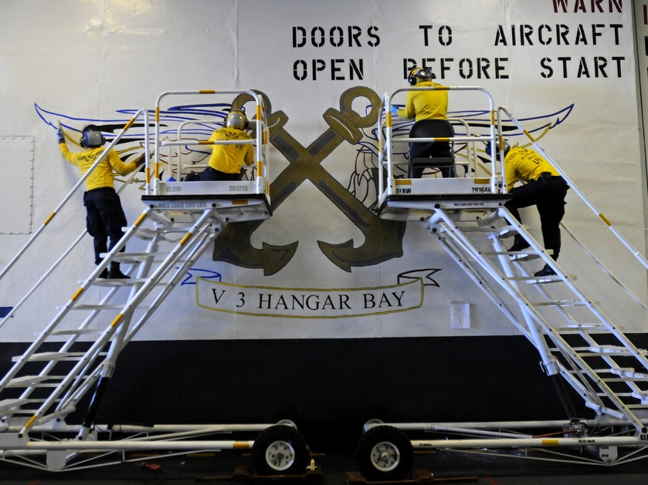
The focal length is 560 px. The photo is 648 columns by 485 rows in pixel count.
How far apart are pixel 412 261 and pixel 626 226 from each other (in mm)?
3002

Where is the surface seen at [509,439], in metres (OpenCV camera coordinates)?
(2.05, 2.18, 6.16)

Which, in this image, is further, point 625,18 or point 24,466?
point 625,18

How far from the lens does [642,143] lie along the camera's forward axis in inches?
310

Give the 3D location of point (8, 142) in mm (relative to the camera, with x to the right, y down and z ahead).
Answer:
(-4281, -1362, 7606)

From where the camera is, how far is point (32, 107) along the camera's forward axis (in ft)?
25.2

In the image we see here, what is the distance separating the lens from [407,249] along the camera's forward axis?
24.7 feet

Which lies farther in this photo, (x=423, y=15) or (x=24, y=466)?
(x=423, y=15)

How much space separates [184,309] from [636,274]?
612 centimetres

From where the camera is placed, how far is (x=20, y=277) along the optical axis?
7492 mm

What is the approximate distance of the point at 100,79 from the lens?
7.70 m

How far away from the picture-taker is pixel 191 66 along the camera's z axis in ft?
25.3

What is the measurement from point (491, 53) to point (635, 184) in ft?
8.87

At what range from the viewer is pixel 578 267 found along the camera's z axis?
24.6ft

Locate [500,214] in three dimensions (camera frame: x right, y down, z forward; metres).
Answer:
(1.97, -0.31, 6.22)

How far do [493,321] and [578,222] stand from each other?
5.93ft

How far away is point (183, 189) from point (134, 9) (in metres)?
3.43

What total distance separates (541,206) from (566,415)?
112 inches

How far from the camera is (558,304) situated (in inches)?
245

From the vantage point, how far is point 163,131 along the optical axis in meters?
7.61
